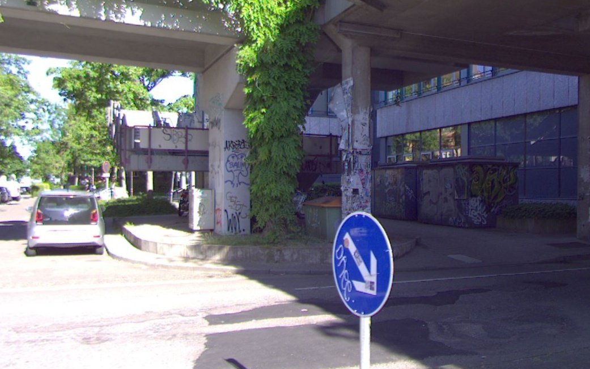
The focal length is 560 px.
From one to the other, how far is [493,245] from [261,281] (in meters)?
7.29

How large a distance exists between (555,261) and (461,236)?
3.12 metres

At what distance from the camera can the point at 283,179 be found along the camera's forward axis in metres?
11.9

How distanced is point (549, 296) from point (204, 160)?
39.7 feet

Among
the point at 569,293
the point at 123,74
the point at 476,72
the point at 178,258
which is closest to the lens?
the point at 569,293

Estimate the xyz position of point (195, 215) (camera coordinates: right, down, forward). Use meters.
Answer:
(-2.52, 0.77, 14.61)

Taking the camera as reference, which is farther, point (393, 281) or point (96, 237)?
point (96, 237)

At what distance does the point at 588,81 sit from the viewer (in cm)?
1490

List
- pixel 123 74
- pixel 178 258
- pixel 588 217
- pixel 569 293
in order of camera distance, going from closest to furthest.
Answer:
1. pixel 569 293
2. pixel 178 258
3. pixel 588 217
4. pixel 123 74

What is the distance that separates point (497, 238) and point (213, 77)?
8.53 meters

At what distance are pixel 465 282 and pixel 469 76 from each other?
17072 millimetres

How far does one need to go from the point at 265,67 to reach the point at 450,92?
1562 centimetres

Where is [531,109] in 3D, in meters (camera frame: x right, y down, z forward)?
(9.04, -2.74, 20.55)

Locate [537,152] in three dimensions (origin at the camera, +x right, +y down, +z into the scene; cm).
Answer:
(925, -115, 2047)

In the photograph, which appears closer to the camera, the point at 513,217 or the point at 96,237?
the point at 96,237

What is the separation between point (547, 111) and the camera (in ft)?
65.5

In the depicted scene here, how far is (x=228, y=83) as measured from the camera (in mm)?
13129

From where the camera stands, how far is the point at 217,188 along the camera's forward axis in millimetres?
14225

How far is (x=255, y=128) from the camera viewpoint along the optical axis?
38.6 feet

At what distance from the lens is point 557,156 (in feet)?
64.2

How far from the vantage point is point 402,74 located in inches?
701

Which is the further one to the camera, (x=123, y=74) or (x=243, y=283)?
(x=123, y=74)

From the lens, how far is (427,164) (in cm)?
1927
